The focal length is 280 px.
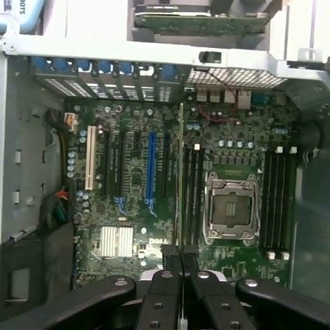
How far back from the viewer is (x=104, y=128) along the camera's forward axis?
383 mm

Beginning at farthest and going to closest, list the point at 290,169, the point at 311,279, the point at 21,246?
the point at 290,169 > the point at 311,279 > the point at 21,246

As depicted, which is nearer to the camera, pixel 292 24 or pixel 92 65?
pixel 92 65

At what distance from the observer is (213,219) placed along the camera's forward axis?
38.8 centimetres

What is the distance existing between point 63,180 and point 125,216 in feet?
0.321

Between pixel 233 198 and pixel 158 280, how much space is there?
0.302 m

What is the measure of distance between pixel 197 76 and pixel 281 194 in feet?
0.672

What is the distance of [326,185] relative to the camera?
32.4 cm

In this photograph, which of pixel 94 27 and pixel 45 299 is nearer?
pixel 45 299

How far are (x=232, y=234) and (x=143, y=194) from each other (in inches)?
5.38

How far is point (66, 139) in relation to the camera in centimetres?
37.5

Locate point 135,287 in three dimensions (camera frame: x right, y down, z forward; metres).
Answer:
(-0.011, 0.043, 0.097)

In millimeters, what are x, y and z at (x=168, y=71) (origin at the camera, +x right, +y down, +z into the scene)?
(3, -90, 266)

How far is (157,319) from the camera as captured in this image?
0.075 metres

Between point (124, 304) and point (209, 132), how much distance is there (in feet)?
1.043

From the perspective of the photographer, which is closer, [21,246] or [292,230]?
[21,246]

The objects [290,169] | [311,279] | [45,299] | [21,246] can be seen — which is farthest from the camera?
[290,169]

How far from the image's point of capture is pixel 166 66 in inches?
10.31

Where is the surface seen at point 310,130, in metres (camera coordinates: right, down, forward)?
(0.190, -0.046, 0.359)

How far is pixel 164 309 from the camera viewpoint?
0.265 ft

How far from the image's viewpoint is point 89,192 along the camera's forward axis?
384mm

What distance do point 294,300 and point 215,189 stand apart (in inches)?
11.68

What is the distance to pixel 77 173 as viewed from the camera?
38.2cm
